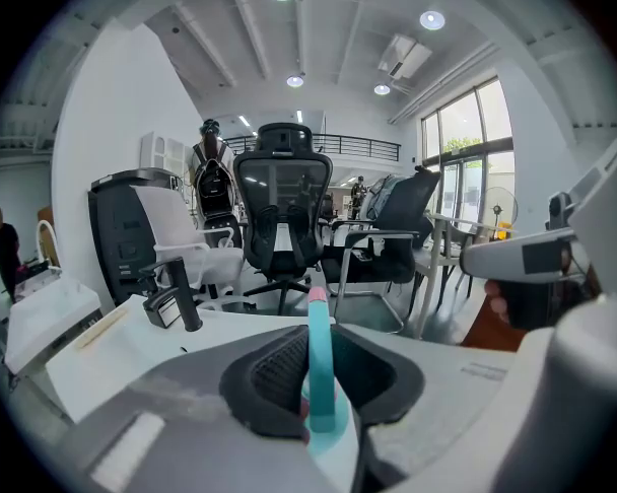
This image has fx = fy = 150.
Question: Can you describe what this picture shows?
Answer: A wide-angle view shows a gripper with a teal and pink object between its dark fingers over a white table, with several chairs and large windows in a bright room behind.

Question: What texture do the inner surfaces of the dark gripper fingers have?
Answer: A ridged, grid-like texture

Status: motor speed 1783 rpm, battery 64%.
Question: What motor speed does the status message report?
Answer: The reported motor speed is 1783 rpm.

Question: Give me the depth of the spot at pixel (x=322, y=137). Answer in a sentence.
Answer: Relative to the camera, the spot at pixel (x=322, y=137) sits at a depth of 4392 mm.

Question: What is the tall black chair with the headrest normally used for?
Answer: It is normally used for sitting, such as when working at a desk.

